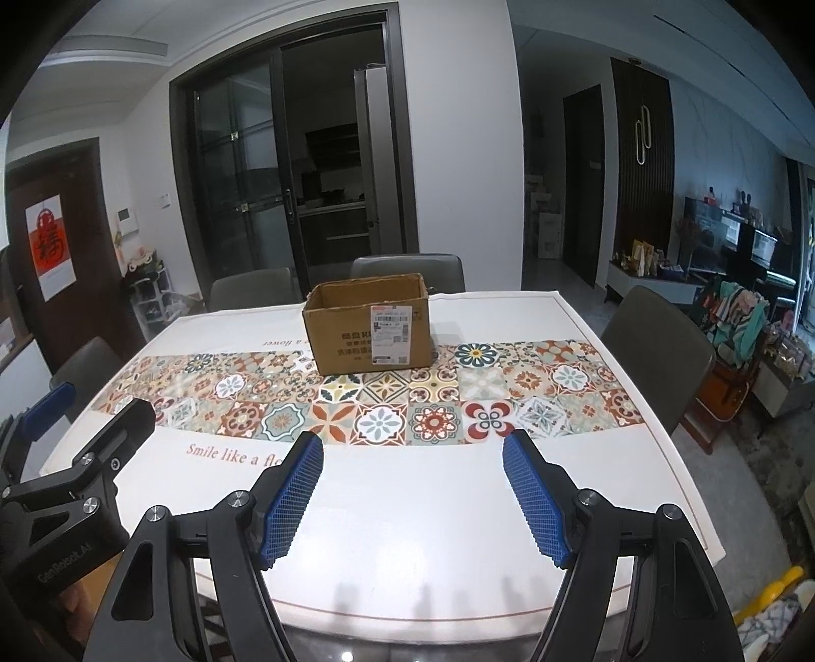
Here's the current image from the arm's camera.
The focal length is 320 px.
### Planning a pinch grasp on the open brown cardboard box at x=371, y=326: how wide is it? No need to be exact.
Close to 9 inches.

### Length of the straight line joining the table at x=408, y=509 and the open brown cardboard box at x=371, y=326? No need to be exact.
It's about 13 inches.

